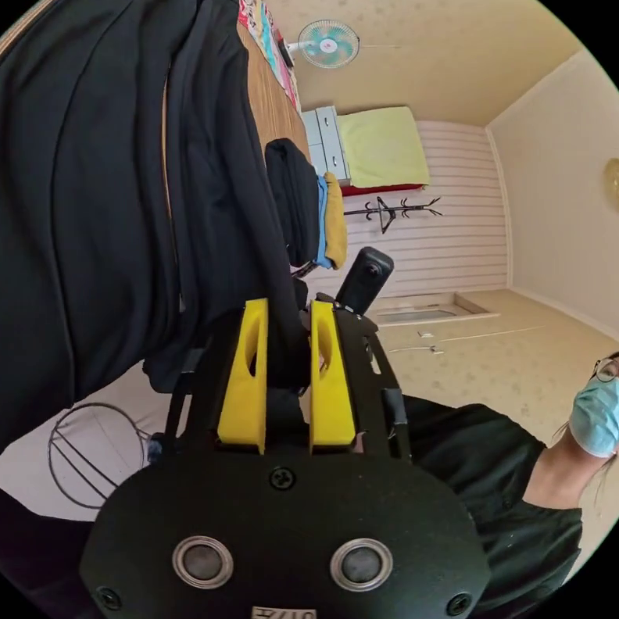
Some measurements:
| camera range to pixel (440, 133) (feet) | 7.0 |
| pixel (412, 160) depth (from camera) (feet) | 6.9 |
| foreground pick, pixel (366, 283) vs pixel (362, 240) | pixel (366, 283) |
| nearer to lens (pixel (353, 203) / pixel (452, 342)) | pixel (452, 342) |
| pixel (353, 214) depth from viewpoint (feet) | 8.6 |
